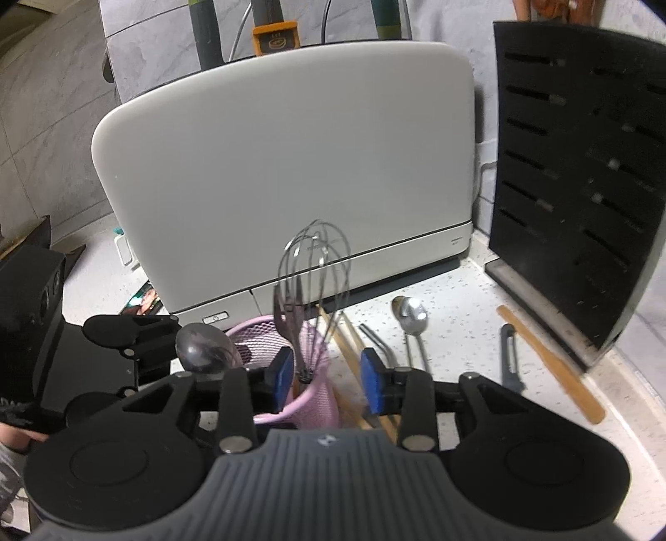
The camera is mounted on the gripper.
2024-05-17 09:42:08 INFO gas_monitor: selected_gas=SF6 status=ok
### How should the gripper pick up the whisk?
Grasp it by its handle rather than its thin wires, which could bend.

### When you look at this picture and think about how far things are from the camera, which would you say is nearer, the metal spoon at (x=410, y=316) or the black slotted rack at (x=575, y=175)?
The black slotted rack

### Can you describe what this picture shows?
A black gripper with blue fingertips reaches over a speckled white counter with kitchen utensils, a pink basket, a white appliance and a black slotted rack.

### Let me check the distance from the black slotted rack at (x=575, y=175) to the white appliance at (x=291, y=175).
229 millimeters

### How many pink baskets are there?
Just one

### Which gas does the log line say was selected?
SF6

